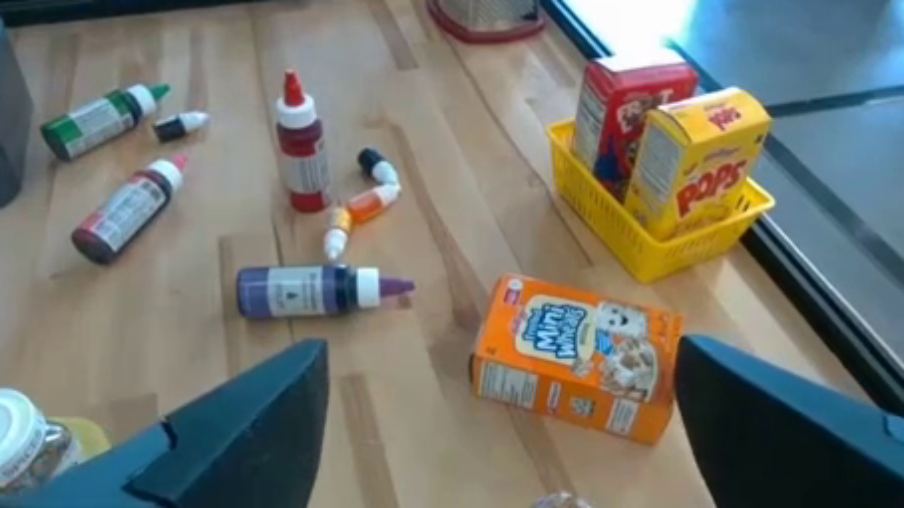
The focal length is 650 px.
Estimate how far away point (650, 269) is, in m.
0.473
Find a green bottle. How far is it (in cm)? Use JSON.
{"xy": [106, 118], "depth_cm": 57.6}
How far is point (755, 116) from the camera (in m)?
0.426
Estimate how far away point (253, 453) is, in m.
0.075
